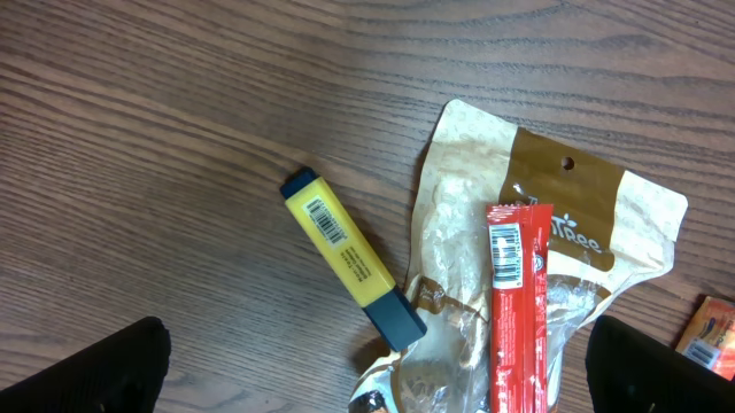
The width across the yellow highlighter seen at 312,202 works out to 1 inch.
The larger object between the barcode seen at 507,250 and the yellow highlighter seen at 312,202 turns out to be the yellow highlighter.
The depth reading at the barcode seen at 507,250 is 7 inches.
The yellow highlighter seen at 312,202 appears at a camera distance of 8 inches.
